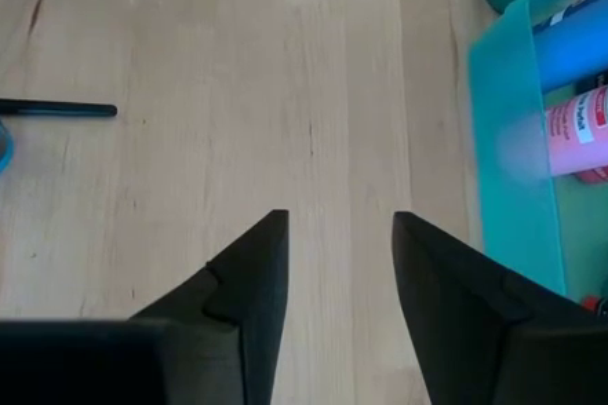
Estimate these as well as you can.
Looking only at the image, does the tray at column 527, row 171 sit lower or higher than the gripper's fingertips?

In the image, the tray at column 527, row 171 appears higher than the gripper's fingertips.

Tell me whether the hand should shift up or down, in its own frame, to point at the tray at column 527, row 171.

It's down in the gripper's frame.

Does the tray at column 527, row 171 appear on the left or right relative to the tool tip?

The tray at column 527, row 171? right.

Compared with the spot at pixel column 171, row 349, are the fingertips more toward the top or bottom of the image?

The fingertips are closer to the top edge than the spot at pixel column 171, row 349.

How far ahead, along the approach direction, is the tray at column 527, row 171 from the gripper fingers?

Approximately 16.9 cm.

